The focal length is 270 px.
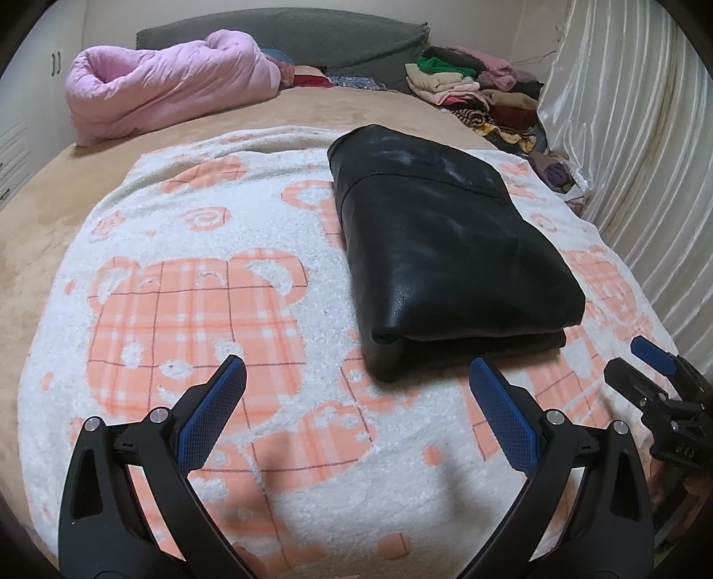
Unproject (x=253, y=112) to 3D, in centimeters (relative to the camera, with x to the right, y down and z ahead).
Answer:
(-32.7, -53.9, 69.4)

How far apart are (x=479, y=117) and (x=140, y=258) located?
1740mm

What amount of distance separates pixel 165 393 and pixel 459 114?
5.705 ft

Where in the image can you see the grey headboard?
(311, 35)

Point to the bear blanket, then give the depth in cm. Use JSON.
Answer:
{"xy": [187, 321], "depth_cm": 18.9}

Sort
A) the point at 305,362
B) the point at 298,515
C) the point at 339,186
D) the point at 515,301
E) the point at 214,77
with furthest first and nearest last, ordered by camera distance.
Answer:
the point at 214,77 → the point at 339,186 → the point at 305,362 → the point at 515,301 → the point at 298,515

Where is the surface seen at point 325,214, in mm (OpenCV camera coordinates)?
(-39, -83, 321)

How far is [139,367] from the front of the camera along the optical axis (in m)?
0.151

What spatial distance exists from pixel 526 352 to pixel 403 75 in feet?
6.644

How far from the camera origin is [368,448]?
150mm

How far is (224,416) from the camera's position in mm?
84

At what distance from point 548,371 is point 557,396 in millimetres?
27

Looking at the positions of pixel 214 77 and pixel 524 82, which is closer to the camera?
pixel 214 77

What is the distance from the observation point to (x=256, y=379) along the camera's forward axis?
17.0 cm

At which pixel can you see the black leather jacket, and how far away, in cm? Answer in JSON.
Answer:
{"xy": [445, 258], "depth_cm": 16.8}

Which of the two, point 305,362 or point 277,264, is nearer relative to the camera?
point 305,362

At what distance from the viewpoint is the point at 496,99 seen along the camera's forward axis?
49.46 inches

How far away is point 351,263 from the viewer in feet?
0.664

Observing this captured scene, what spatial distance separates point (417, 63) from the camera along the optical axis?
54.89 inches

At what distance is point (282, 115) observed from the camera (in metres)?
0.673
